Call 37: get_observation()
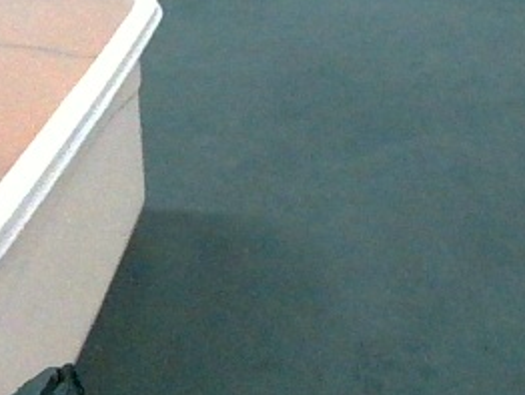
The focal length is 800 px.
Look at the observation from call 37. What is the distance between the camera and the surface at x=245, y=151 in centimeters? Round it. roughly 63 cm
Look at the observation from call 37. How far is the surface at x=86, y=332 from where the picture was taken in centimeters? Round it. roughly 42 cm
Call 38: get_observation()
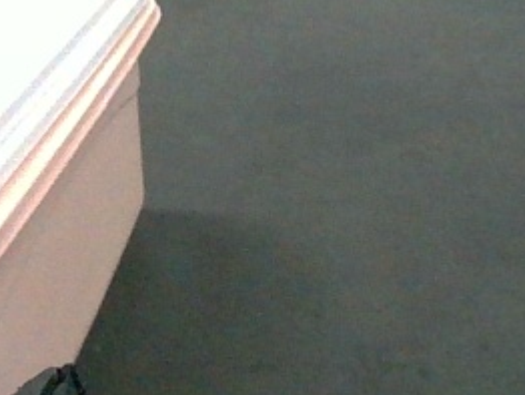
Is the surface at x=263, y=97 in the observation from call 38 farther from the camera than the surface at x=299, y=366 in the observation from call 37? yes
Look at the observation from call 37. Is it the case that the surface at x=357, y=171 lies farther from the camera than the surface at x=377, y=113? no
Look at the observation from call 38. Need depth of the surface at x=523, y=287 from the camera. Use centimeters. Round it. roughly 47 cm
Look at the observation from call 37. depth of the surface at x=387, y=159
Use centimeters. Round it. roughly 61 cm
